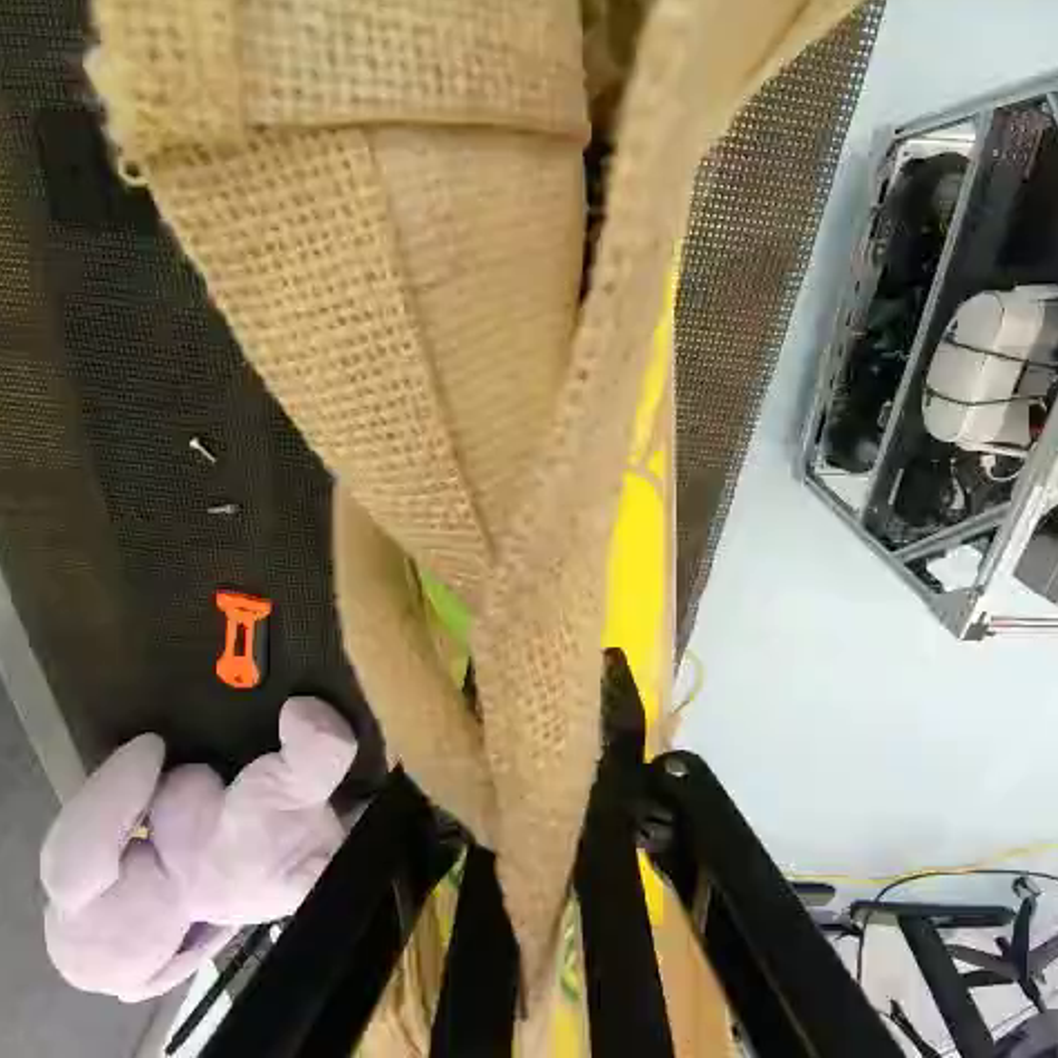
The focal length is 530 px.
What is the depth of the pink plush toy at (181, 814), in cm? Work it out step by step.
True size ≈ 20.3 cm
Edges: (135, 740), (250, 924)
Size in pixels = √((250 - 135)² + (924 - 740)²) = 217 px
Depth = focal length · true size / size in pixels = 530 · 20.3 / 217 = 49.6 cm
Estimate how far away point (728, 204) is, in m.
0.331
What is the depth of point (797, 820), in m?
1.587
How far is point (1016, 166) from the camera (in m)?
0.576
